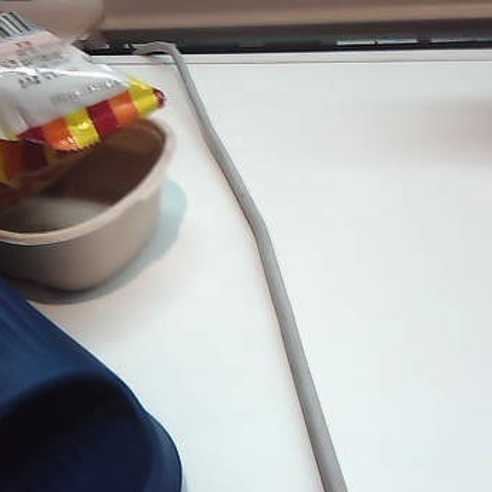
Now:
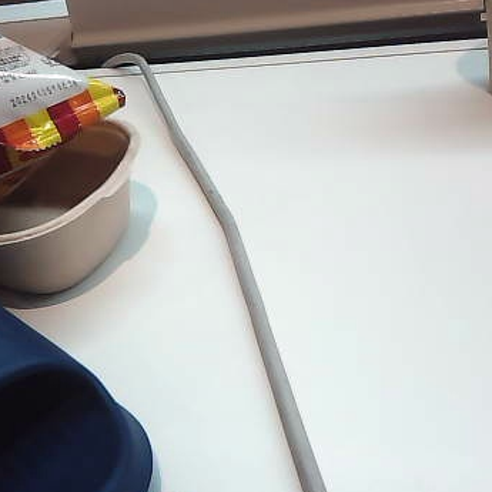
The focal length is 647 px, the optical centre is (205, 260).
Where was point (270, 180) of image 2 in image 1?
[303, 186]
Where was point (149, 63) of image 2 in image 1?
[181, 53]
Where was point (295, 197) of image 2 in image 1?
[329, 205]
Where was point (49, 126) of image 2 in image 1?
[87, 125]
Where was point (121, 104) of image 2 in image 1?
[160, 105]
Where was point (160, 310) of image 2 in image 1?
[189, 315]
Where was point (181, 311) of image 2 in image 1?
[211, 318]
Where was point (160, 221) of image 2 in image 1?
[190, 222]
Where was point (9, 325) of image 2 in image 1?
[43, 331]
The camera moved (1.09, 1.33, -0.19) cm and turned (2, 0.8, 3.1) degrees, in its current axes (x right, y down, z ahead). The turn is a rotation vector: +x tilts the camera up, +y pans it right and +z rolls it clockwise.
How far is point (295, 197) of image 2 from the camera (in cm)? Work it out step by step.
In image 1: (329, 205)
Lens distortion: small
With the camera's turn undone = (329, 205) rotated by (-2, -0.8, -3.1) degrees = (317, 221)
Disparity in y = 221 − 197 = 24 px
Pixels from centre = 221 − 260 = -39 px
Depth = (focal length × move down − pixels from centre × move ahead) / disparity = (647 × 1.33 − (-39) × (-0.19)) / 24 = (860.51 − 7.41) / 24 = 853.1 / 24 = 35.5 cm
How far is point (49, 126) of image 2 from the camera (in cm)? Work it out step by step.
In image 1: (87, 125)
Lens distortion: small
With the camera's turn undone = (87, 125) rotated by (-2, -0.8, -3.1) degrees = (72, 155)
Disparity in y = 155 − 126 = 29 px
Pixels from centre = 155 − 260 = -105 px
Depth = (focal length × move down − pixels from centre × move ahead) / disparity = (647 × 1.33 − (-105) × (-0.19)) / 29 = (860.51 − 19.95) / 29 = 840.56 / 29 = 29.0 cm
